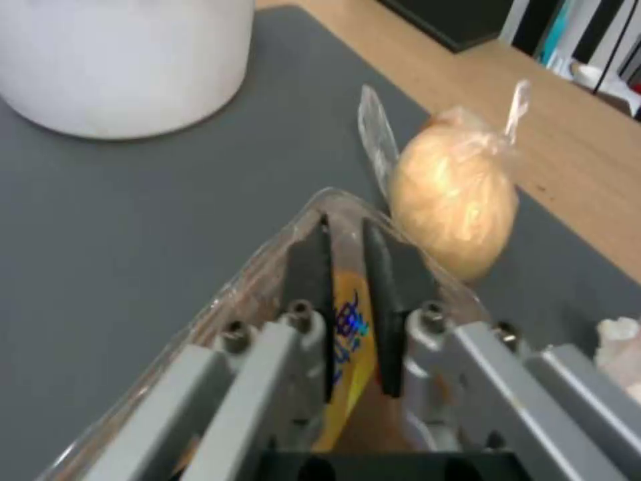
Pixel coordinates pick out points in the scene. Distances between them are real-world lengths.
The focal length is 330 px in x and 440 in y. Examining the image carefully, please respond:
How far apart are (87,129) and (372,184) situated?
20.0 centimetres

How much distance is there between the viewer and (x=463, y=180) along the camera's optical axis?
0.597 ft

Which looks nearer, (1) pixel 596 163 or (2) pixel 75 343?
(2) pixel 75 343

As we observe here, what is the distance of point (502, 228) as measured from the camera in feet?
0.620

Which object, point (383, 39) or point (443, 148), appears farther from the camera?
point (383, 39)

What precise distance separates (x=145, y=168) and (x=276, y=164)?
8.7cm

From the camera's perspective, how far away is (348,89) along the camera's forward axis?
0.306 m

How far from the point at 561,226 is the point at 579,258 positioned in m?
0.023

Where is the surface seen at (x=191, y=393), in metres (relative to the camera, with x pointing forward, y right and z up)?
(0.067, -0.027, -0.024)

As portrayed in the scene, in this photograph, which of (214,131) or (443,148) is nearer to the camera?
(443,148)

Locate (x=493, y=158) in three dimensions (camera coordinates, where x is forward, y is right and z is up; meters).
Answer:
(0.183, 0.098, 0.034)

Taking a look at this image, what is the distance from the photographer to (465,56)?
15.45 inches

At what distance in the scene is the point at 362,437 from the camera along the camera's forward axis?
0.483ft

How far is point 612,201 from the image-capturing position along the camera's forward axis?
0.272 m

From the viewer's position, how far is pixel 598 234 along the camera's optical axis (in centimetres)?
24.5

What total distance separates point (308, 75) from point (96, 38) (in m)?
0.174

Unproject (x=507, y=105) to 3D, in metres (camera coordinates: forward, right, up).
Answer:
(0.338, 0.195, 0.105)

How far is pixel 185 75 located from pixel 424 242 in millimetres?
182

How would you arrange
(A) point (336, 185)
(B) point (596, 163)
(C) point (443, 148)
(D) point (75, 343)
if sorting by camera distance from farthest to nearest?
(B) point (596, 163) → (A) point (336, 185) → (C) point (443, 148) → (D) point (75, 343)

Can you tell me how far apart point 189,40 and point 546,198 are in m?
0.282

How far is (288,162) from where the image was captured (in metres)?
0.239

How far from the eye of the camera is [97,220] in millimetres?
191

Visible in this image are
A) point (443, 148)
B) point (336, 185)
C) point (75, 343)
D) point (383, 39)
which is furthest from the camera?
point (383, 39)
